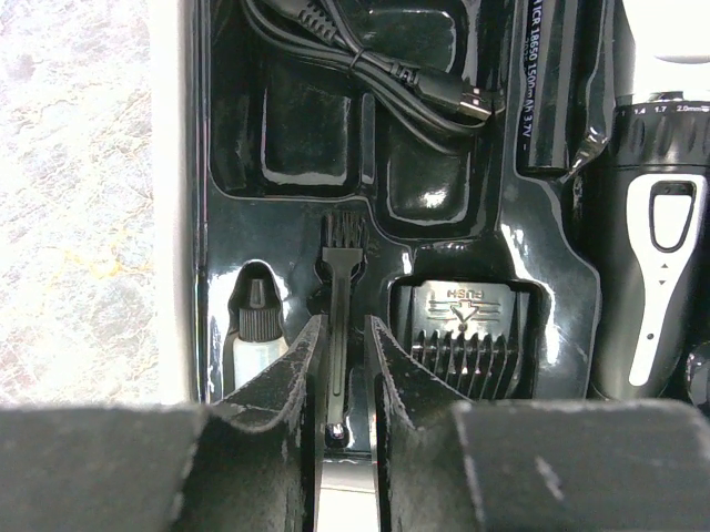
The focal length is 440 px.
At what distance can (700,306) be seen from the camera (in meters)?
0.15

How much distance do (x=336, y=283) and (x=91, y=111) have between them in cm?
15.3

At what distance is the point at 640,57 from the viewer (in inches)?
5.53

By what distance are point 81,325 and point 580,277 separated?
23.1 centimetres

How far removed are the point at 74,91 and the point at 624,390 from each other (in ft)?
0.89

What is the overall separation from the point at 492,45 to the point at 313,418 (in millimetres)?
143

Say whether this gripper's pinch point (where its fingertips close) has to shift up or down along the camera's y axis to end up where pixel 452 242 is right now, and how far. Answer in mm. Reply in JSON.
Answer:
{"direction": "up", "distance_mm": 30}

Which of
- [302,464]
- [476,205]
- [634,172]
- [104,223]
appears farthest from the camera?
[104,223]

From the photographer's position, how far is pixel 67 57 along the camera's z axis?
0.667ft

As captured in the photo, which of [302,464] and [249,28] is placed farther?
[249,28]

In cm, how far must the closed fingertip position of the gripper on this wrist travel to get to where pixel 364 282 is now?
1.8

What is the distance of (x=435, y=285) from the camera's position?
6.14 inches

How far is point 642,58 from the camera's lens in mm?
140

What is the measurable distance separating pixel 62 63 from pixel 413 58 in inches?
6.50

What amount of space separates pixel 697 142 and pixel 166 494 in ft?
0.57

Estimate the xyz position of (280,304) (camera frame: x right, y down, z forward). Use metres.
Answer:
(-0.027, 0.014, 0.159)

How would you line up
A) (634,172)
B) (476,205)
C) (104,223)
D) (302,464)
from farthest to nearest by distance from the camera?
(104,223) > (476,205) > (634,172) > (302,464)

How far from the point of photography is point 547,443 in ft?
0.11

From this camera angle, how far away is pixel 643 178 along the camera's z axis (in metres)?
0.14

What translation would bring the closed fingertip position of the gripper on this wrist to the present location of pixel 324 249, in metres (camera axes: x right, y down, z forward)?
(-0.008, -0.027, 0.003)

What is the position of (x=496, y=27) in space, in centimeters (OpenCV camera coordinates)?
(5.1, -8.6, 15.3)

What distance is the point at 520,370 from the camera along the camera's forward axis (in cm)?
15.5

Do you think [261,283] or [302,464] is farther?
[261,283]

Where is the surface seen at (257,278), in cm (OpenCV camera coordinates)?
(-3.4, 0.4, 15.7)

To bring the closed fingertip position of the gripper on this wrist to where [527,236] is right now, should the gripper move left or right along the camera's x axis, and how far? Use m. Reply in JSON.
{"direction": "right", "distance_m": 0.061}

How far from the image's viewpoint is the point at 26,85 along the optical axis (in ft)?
0.68
